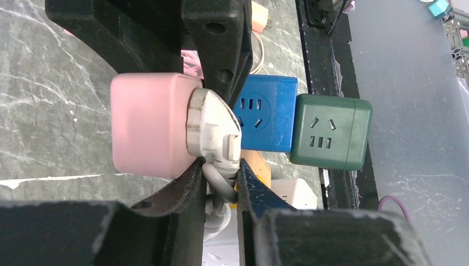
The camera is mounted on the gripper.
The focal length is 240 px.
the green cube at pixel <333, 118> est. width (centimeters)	5.6
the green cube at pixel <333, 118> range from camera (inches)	7.1
